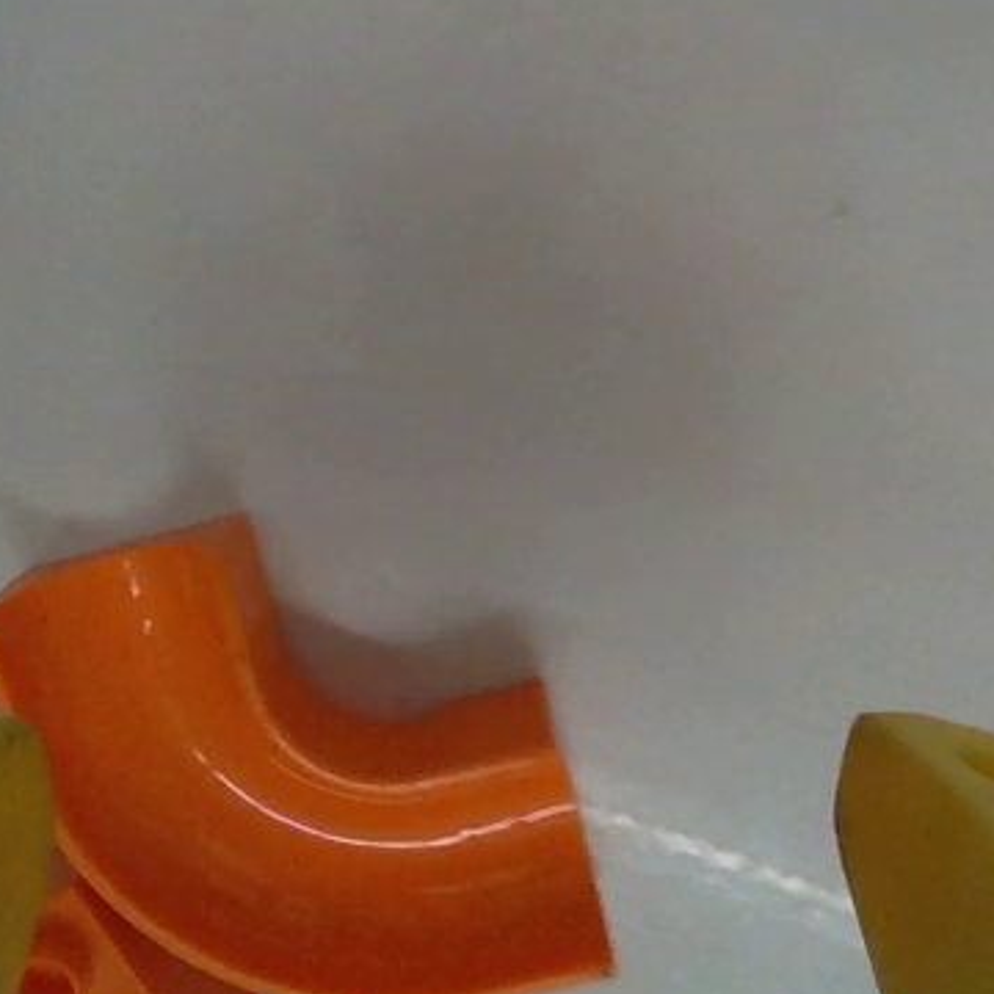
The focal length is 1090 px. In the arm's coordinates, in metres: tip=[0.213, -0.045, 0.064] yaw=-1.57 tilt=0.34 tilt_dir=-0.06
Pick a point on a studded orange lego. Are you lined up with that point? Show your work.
Studded orange lego: at (64, 984)
Spot straight below the gripper: (433, 592)
Gap right in the picture ≈ -0.045 m
Gap up in the picture ≈ -0.043 m
Picture right, in the arm's axes = (cos(yaw), sin(yaw)) = (cos(-1.57), sin(-1.57)) = (0.001, -1.000)
Picture up, in the arm's axes = (-sin(yaw), cos(yaw)) = (1.000, 0.001)
Move = gap right × picture right + gap up × picture up = -0.045 × (0.001, -1.000) + (-0.043) × (1.000, 0.001) = (-0.043, 0.045) m
Goal = tip + move = (0.213, -0.045) + (-0.043, 0.045) = (0.170, 0.000) m
Length of the move = √((-0.043)² + 0.045²) = 0.062 m
Lined up (within 0.02 m)? 0.062 ≥ 0.02, so no
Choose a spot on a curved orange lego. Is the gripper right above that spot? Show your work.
Curved orange lego: at (285, 785)
Spot straight below the gripper: (433, 592)
Gap right in the picture ≈ -0.018 m
Gap up in the picture ≈ -0.019 m
Picture right, in the arm's axes = (cos(yaw), sin(yaw)) = (cos(-1.57), sin(-1.57)) = (0.001, -1.000)
Picture up, in the arm's axes = (-sin(yaw), cos(yaw)) = (1.000, 0.001)
Move = gap right × picture right + gap up × picture up = -0.018 × (0.001, -1.000) + (-0.019) × (1.000, 0.001) = (-0.019, 0.018) m
Goal = tip + move = (0.213, -0.045) + (-0.019, 0.018) = (0.194, -0.027) m
Length of the move = √((-0.019)² + 0.018²) = 0.026 m
Lined up (within 0.02 m)? 0.026 ≥ 0.02, so no
